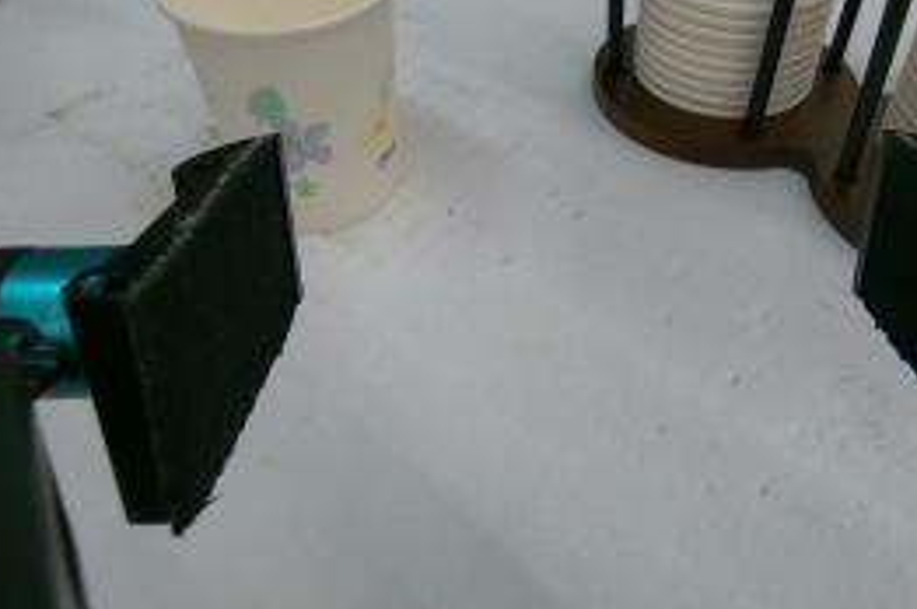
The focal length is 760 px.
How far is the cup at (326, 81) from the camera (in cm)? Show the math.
Physical size ~ 5.7 cm
Opposite edges: (202, 83), (395, 80)
Size in pixels = sqrt((395 - 202)**2 + (83 - 80)**2) = 193 px
Distance = focal length * physical size / size in pixels = 760 * 5.7 / 193 = 22.4 cm
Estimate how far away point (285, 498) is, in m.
0.18
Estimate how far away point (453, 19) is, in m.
0.38
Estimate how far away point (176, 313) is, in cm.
7.4
